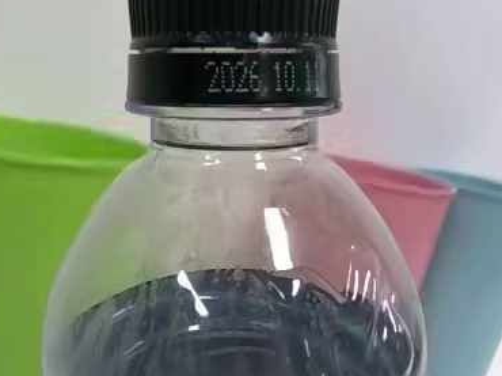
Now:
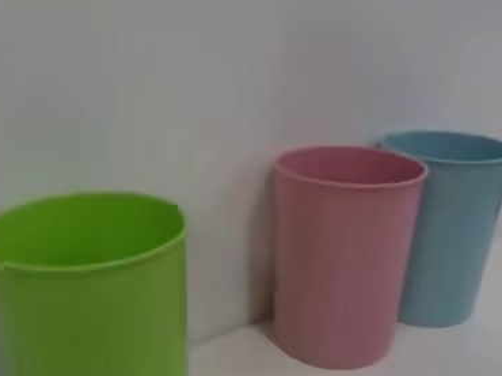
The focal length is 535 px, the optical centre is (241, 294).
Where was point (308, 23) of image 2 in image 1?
[350, 19]
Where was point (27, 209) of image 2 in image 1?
out of view
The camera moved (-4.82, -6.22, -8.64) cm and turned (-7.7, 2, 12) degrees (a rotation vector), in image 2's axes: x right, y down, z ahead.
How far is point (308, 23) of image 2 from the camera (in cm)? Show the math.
Same point in image 1: (350, 19)
Lens distortion: small
Corrected for the turn = (350, 19) rotated by (7.7, -2, -12) degrees = (267, -94)
Disparity in y = -94 - 23 = -117 px
Pixels from centre = -94 - 294 = -388 px
Depth = (focal length * move down - pixels from centre * move ahead) / disparity = (535 * (-6.22) - (-388) * (-8.64)) / (-117) = (-3327.7 - 3352.32) / (-117) = -6680.02 / (-117) = 57.1 cm
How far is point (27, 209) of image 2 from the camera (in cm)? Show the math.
Same point in image 1: out of view, so can't triangulate
Depth by eye: about 45.0 cm
